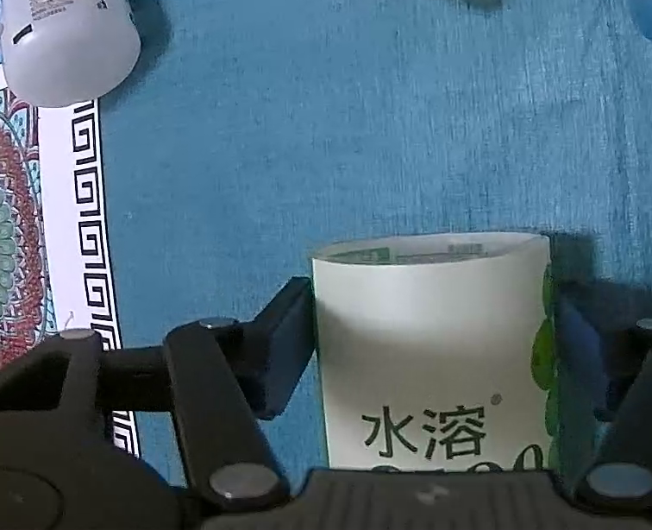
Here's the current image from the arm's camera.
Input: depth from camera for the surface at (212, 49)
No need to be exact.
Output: 9in.
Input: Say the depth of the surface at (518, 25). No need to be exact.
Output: 6in.
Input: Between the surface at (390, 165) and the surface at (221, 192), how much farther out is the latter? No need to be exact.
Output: 2in.
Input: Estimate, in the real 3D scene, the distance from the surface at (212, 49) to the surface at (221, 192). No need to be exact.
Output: 2in.
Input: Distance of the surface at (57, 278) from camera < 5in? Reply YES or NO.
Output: NO.
